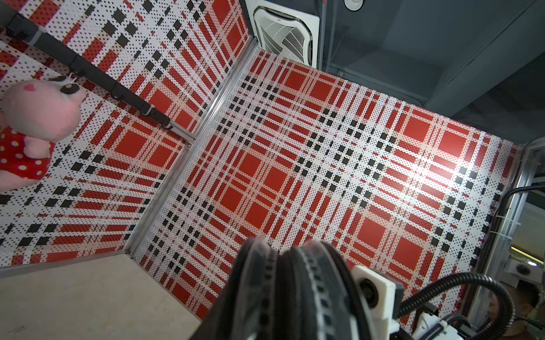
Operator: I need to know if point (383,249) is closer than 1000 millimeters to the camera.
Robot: Yep.
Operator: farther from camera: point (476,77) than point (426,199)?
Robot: Yep.
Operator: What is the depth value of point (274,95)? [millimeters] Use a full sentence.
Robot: The depth at point (274,95) is 787 millimeters.
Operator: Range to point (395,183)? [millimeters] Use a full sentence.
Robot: The distance between the camera and point (395,183) comes out to 634 millimeters.
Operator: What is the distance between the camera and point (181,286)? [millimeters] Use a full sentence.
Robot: Along the camera's viewing axis, point (181,286) is 691 millimeters out.
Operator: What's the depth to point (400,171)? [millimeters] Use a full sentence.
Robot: Point (400,171) sits 640 millimeters from the camera.
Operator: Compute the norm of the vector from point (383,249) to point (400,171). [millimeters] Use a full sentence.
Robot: The vector from point (383,249) to point (400,171) has a length of 246 millimeters.
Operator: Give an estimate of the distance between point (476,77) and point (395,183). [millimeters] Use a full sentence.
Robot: Point (395,183) lies at a distance from point (476,77) of about 2240 millimeters.
